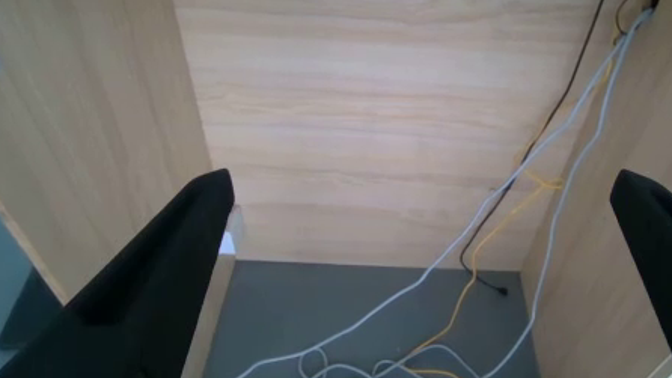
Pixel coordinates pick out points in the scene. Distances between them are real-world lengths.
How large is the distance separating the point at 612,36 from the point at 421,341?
719 mm

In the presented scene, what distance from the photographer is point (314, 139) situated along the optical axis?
101.8cm

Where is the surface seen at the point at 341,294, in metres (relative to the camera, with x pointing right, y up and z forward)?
(0.017, -0.252, 1.217)

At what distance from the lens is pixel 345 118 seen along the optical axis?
977 mm

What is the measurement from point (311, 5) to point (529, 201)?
601mm

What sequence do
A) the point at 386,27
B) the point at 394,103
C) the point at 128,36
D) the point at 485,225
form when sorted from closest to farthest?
the point at 128,36 → the point at 386,27 → the point at 394,103 → the point at 485,225

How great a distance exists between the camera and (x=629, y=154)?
0.775 meters

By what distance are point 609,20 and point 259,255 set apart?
2.919 ft

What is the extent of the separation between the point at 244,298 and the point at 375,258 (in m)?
0.319

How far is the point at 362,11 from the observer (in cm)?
83.5

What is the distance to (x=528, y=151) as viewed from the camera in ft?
3.231

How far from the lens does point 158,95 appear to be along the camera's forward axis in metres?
0.826

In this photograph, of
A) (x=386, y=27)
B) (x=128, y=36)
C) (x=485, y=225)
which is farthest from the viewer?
(x=485, y=225)

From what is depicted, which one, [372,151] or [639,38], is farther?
[372,151]

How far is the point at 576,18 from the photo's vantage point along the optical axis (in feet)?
2.632

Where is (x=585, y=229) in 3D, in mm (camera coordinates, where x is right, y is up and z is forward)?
(456, -76, 902)

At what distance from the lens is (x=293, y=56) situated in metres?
0.901

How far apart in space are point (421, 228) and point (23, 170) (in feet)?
2.617

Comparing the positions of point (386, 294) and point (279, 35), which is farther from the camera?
point (386, 294)

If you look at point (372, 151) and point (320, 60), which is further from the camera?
point (372, 151)

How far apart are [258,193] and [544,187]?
1.978 ft

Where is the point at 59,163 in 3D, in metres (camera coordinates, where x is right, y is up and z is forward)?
(-0.296, 0.026, 0.601)

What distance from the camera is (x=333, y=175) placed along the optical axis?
107.9 cm
